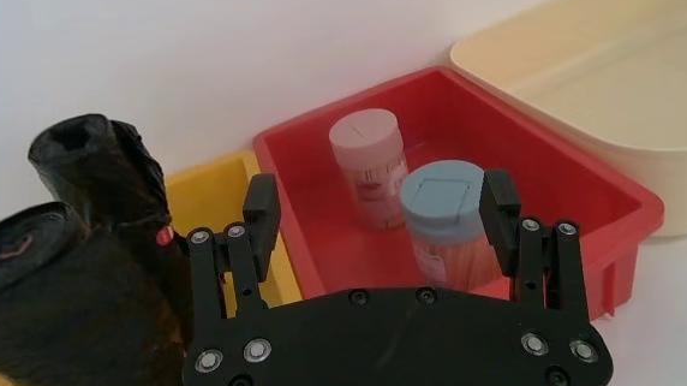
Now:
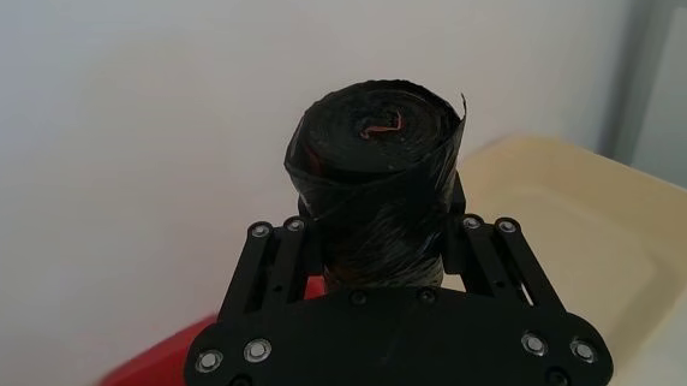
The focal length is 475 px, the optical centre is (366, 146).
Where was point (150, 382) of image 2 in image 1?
[288, 145]
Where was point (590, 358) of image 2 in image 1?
on the gripper
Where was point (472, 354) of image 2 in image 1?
on the gripper
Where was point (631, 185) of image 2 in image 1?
out of view
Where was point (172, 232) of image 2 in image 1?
[298, 2]
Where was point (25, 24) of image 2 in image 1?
out of view
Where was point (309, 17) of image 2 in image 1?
out of view
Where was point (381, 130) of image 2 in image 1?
moved
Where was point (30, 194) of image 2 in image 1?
out of view
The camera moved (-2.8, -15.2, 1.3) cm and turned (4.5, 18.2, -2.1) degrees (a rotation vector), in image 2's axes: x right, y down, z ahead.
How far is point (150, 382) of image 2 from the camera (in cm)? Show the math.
Same point in image 1: (288, 145)
Lens distortion: small
Corrected for the turn = (288, 145) rotated by (-4.5, -18.2, 2.1) degrees = (117, 179)
Shift in y = 179 - 382 = -203 px
Pixels from centre = 179 - 146 = 33 px
Depth = (focal length * move down - pixels from centre * move ahead) / shift = (475 * (-15.2) - 33 * 1.3) / (-203) = (-7220 - 42.9) / (-203) = -7262.9 / (-203) = 35.8 cm
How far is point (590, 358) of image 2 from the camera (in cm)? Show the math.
Same point in image 1: it moves with the camera, so can't triangulate
Estimated depth: about 9.7 cm
